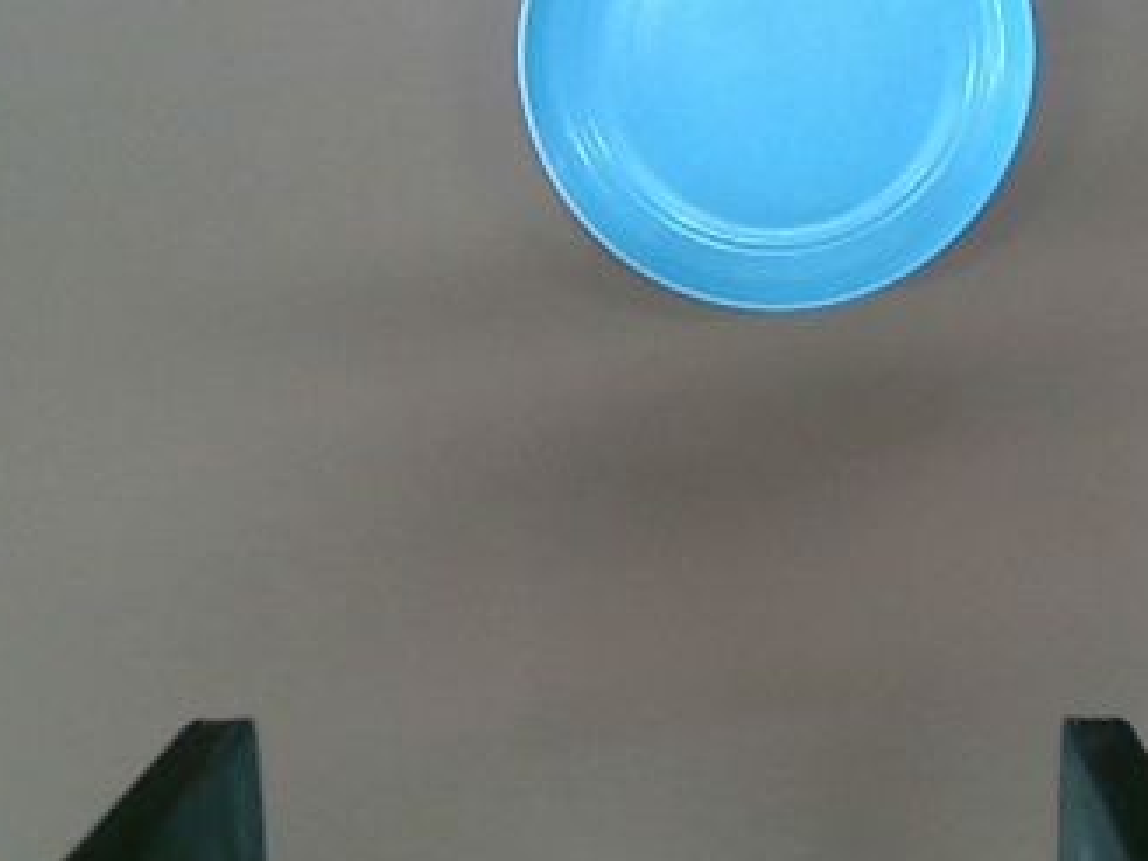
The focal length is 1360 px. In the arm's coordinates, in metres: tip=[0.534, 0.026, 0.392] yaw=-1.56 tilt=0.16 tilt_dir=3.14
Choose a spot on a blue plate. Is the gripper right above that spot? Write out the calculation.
Blue plate: at (775, 12)
Where the gripper would land: (725, 153)
Offset right in the image ≈ 0.021 m
Offset up in the image ≈ 0.055 m
Image right, in the arm's axes = (cos(yaw), sin(yaw)) = (cos(-1.56), sin(-1.56)) = (0.011, -1.000)
Image up, in the arm's axes = (-sin(yaw), cos(yaw)) = (1.000, 0.011)
Move = offset right × image right + offset up × image up = 0.021 × (0.011, -1.000) + 0.055 × (1.000, 0.011) = (0.055, -0.020) m
Goal = tip + move = (0.534, 0.026) + (0.055, -0.020) = (0.589, 0.006) m
Length of the move = √(0.055² + (-0.020)²) = 0.059 m
Lined up (within 0.02 m)? 0.059 ≥ 0.02, so no
